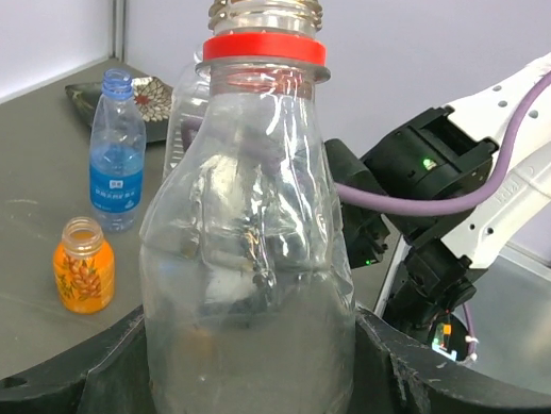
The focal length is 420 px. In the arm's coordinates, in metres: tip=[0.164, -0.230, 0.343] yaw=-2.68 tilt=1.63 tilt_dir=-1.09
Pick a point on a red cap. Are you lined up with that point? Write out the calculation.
Red cap: pixel (298, 48)
Spot straight below the gripper: (252, 305)
Error right in the image: about -0.010 m, ignoring height (the point only appears right of the landing spot because of the viewpoint)
Error up in the image: about 0.002 m
Image right, in the arm's axes = (cos(yaw), sin(yaw)) = (cos(-2.68), sin(-2.68)) = (-0.895, -0.445)
Image up, in the arm's axes = (-sin(yaw), cos(yaw)) = (0.445, -0.895)
Move = error right * image right + error up * image up = -0.010 * (-0.895, -0.445) + 0.002 * (0.445, -0.895) = (0.010, 0.003) m
New position = tip + move = (0.164, -0.230) + (0.010, 0.003) = (0.174, -0.227) m
Distance to move = sqrt(0.010^2 + 0.003^2) = 0.010 m
Lined up (within 0.02 m)? 0.010 < 0.02, so yes
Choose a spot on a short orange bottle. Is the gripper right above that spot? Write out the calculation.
Short orange bottle: pixel (82, 257)
Spot straight below the gripper: (252, 305)
Error right in the image: about -0.131 m
Error up in the image: about 0.201 m
Image right, in the arm's axes = (cos(yaw), sin(yaw)) = (cos(-2.68), sin(-2.68)) = (-0.895, -0.445)
Image up, in the arm's axes = (-sin(yaw), cos(yaw)) = (0.445, -0.895)
Move = error right * image right + error up * image up = -0.131 * (-0.895, -0.445) + 0.201 * (0.445, -0.895) = (0.207, -0.122) m
New position = tip + move = (0.164, -0.230) + (0.207, -0.122) = (0.371, -0.352) m
Distance to move = sqrt(0.207^2 + (-0.122)^2) = 0.240 m
Lined up (within 0.02 m)? 0.240 >= 0.02, so no
